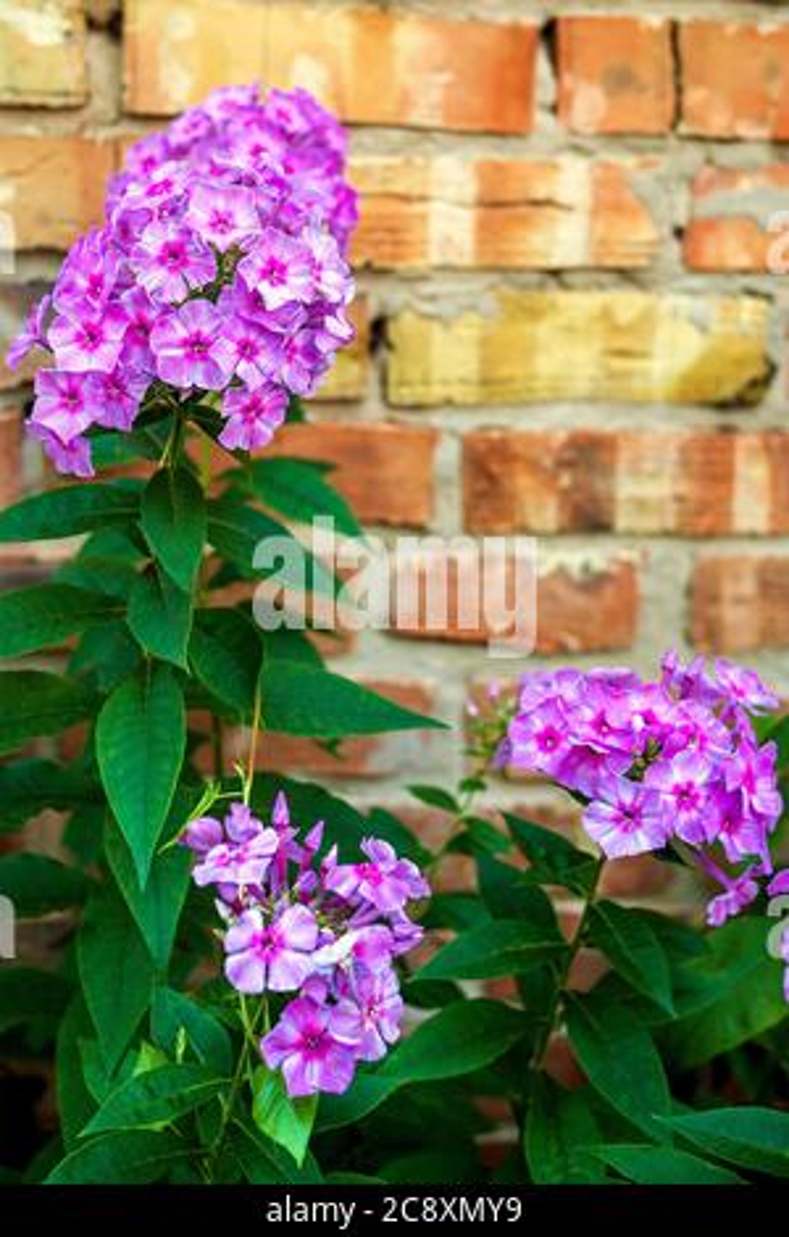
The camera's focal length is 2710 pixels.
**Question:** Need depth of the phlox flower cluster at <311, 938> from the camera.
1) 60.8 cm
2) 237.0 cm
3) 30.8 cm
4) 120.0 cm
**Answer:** 4) 120.0 cm

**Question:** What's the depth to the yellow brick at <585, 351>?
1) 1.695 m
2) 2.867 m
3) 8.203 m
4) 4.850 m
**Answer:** 1) 1.695 m

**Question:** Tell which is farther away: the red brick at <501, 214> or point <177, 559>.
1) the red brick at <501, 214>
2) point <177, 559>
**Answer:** 1) the red brick at <501, 214>

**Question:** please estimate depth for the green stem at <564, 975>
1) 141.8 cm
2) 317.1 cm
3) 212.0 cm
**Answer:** 1) 141.8 cm

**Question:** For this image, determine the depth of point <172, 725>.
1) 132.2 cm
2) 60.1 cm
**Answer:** 1) 132.2 cm

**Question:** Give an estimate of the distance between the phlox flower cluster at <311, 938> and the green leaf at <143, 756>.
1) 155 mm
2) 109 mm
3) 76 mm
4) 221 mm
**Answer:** 1) 155 mm

